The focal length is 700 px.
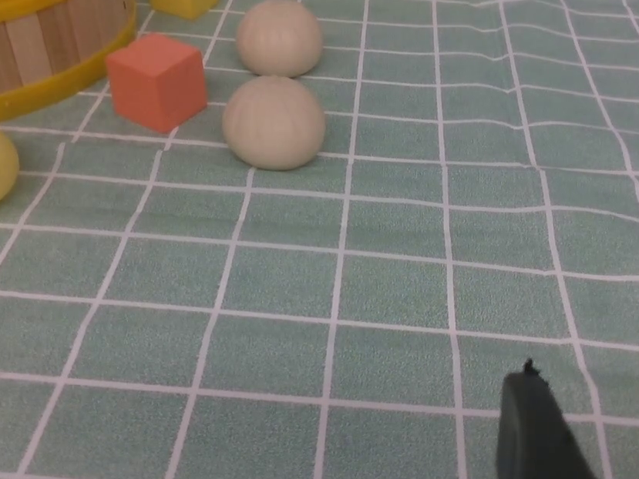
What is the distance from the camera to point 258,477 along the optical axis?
22.8cm

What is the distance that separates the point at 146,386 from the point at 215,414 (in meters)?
0.032

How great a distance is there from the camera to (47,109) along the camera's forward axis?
1.378ft

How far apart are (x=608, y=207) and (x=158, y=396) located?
0.216m

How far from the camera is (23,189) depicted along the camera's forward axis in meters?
0.370

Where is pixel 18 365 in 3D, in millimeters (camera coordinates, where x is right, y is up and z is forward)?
(-117, -49, 275)

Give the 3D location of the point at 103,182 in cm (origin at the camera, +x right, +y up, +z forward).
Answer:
(-11.4, 3.0, 37.1)

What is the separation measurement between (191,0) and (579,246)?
316 millimetres

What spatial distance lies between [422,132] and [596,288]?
141mm

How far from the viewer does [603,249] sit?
30.1 centimetres

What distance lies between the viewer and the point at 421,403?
0.805 feet

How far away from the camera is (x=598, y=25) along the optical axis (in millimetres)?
476

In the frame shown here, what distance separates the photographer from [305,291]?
0.294 m

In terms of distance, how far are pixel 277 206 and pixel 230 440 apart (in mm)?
134

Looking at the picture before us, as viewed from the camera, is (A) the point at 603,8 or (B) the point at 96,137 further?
(A) the point at 603,8

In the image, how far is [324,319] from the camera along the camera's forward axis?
0.922 feet

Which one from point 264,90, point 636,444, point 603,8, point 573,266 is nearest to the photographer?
point 636,444

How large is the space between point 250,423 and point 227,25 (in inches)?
12.93

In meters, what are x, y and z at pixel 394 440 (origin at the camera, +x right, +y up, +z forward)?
(0.025, -0.068, 0.235)

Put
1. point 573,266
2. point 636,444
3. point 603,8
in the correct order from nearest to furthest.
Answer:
1. point 636,444
2. point 573,266
3. point 603,8

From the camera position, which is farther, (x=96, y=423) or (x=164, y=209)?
(x=164, y=209)

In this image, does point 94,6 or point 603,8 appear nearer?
point 94,6

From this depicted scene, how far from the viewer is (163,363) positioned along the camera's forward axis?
0.884 feet
